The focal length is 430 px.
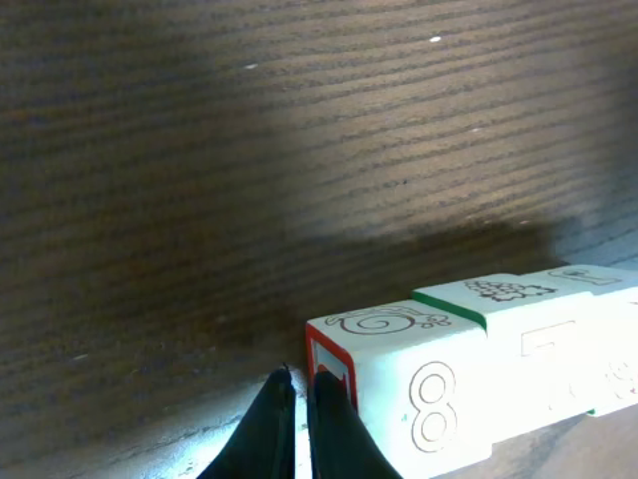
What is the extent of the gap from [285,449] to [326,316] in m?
0.04

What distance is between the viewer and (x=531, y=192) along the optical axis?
0.430 feet

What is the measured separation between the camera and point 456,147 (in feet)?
0.40

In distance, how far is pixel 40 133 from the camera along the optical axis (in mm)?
85

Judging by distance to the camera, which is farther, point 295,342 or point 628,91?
point 628,91

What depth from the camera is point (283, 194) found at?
0.10 meters

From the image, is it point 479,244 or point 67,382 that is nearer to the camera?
point 67,382

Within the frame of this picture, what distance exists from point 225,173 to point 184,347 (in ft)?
0.14

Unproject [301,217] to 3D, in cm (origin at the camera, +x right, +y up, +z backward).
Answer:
(-0.5, 0.5, -10.6)

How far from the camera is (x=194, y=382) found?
0.10 metres

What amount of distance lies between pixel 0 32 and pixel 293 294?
0.268 ft

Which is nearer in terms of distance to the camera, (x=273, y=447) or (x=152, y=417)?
(x=273, y=447)

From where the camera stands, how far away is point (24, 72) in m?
0.08

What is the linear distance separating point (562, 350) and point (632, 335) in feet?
0.07

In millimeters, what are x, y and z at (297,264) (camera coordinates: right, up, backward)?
(-6, -6, -107)

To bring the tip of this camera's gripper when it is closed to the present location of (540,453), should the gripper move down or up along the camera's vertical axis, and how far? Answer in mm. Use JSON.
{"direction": "down", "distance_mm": 35}

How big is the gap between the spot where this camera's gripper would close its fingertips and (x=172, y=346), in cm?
3.1

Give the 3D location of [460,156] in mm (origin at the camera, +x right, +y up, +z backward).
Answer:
(39, 23, -121)

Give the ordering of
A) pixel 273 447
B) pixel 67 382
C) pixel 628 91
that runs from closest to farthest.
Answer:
pixel 273 447 → pixel 67 382 → pixel 628 91

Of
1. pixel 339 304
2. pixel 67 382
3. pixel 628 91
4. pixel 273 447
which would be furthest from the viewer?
pixel 628 91

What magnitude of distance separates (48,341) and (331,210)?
0.229 ft

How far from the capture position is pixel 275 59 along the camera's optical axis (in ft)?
0.33

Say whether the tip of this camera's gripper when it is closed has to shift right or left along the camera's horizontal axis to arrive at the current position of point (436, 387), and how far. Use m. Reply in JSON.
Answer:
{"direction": "right", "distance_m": 0.028}

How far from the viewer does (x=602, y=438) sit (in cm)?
15.1

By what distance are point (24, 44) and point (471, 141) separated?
10.9 cm

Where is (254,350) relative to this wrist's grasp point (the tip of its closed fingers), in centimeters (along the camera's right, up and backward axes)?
(-1.1, 0.7, -1.0)

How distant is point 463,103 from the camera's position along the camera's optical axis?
0.12m
